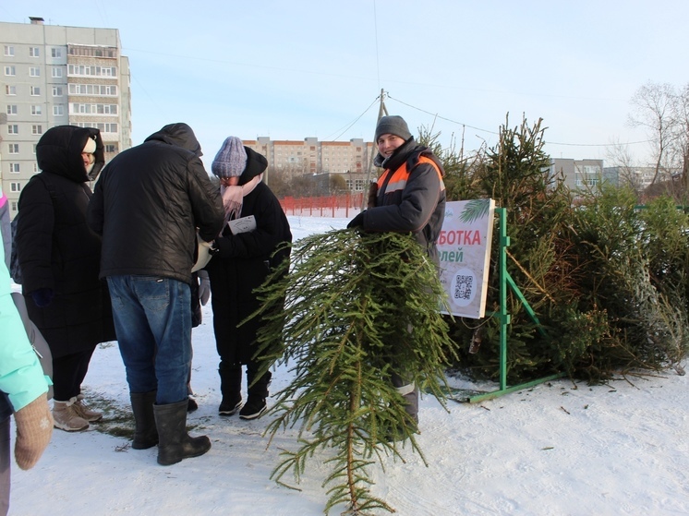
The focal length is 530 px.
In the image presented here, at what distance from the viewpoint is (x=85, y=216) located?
3.40 metres

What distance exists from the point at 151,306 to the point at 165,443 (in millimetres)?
745

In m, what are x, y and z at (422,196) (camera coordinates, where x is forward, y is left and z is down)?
(2.83, -0.42, -0.33)

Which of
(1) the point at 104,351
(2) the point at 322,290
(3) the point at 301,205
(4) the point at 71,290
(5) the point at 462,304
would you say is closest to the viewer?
(2) the point at 322,290

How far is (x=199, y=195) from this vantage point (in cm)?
288

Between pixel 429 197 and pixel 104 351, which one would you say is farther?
pixel 104 351

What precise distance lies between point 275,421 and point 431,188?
148 centimetres

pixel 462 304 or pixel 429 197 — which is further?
pixel 462 304

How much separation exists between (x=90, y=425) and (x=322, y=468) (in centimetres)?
170

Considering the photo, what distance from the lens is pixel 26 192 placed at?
3219 mm

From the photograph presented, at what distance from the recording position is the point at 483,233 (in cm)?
395

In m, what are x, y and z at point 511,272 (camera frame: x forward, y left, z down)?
(4.18, -1.33, 0.12)

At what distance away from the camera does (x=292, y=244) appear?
9.87ft

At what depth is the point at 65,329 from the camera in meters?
3.28

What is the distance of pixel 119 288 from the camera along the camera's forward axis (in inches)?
111

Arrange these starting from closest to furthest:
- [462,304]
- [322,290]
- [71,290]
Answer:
[322,290]
[71,290]
[462,304]

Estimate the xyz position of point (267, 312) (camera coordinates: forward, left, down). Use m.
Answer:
(3.42, 0.50, 0.35)

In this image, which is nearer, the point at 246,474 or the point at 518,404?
the point at 246,474

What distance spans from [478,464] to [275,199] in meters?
2.07

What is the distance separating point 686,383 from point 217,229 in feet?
11.8

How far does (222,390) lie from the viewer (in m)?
3.63

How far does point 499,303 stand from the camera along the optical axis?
4.18 m

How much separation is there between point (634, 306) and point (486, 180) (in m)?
1.54
